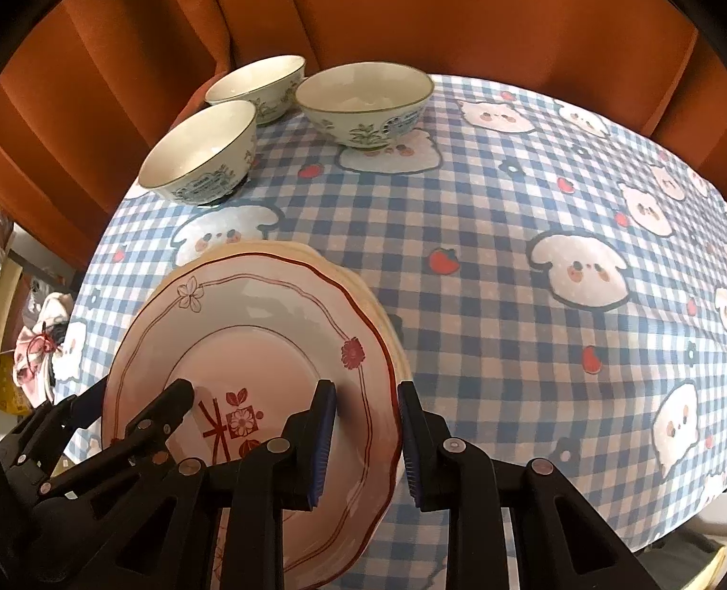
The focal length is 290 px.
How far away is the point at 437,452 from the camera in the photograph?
7.3 centimetres

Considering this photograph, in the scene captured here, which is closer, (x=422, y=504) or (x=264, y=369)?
(x=422, y=504)

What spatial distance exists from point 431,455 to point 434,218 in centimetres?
19.1

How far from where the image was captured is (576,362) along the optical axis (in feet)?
0.551

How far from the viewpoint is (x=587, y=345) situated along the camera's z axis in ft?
0.563

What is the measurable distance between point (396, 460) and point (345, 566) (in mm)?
48

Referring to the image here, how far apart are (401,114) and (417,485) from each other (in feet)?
0.769

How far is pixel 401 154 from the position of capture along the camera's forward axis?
26.2cm

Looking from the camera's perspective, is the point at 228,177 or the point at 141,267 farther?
the point at 141,267

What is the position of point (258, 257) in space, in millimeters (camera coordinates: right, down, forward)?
(-53, -19, 141)

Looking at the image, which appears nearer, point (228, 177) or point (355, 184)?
point (228, 177)

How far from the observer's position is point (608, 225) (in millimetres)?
215

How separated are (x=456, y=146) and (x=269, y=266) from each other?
0.235 m

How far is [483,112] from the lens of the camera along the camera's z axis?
29.4 cm

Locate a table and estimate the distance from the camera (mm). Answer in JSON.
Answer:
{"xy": [509, 238], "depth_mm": 214}

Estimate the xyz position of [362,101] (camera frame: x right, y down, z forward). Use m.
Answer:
(-0.001, -0.201, 0.255)

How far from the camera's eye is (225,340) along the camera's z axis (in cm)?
14.5

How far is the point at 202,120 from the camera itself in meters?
0.231
